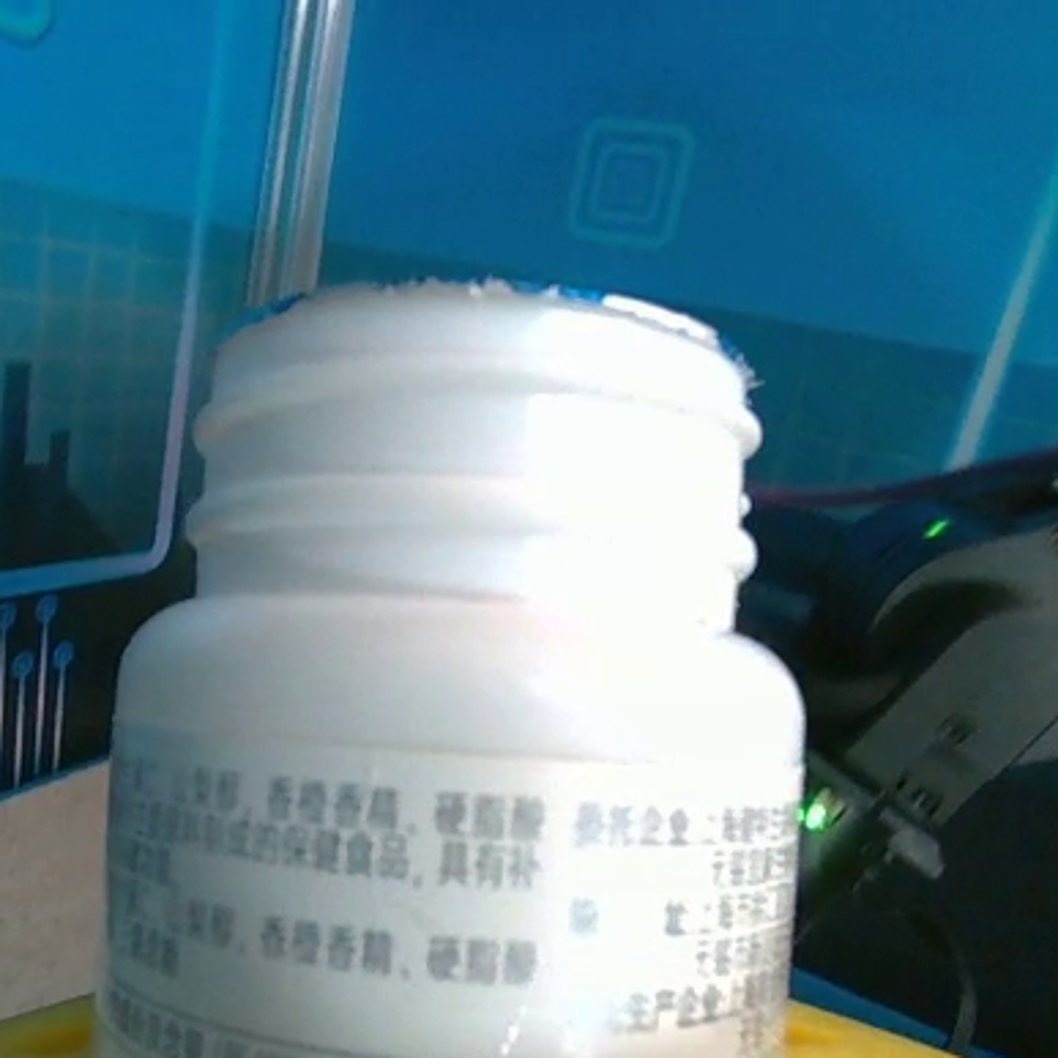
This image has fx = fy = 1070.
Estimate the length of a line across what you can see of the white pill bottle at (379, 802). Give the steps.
Real size ≈ 4.1 cm
Opposite edges: (114, 784), (796, 831)
Size in the image = √((796 − 114)² + (831 − 784)²) = 684 px
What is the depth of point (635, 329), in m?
0.058
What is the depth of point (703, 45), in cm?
65.5
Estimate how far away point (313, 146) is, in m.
0.792
